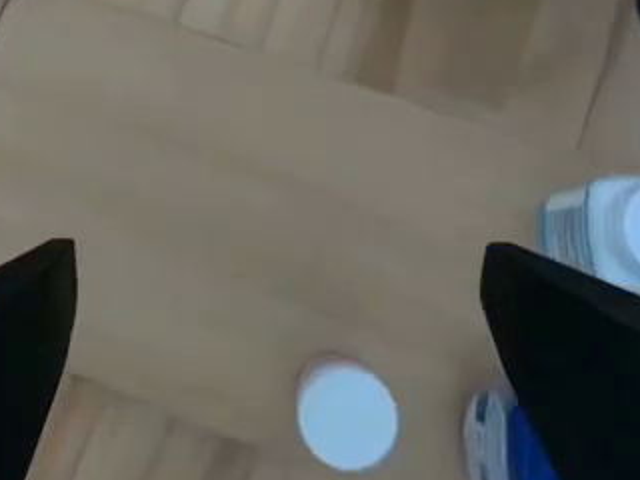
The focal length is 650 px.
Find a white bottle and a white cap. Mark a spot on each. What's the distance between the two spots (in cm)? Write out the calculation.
White bottle: at (633, 229), depth: about 24.9 cm
White cap: at (347, 415), depth: about 24.8 cm
Offset in the image plane: about 13.2 cm
Depth offset = 24.9 - 24.8 = 0.1 cm
Distance = sqrt(offset in the image plane^2 + depth offset^2) = sqrt(13.2^2 + 0.1^2) = 13.2 cm
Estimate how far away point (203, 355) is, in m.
0.332
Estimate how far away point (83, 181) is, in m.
0.354
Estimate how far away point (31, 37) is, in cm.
37.2
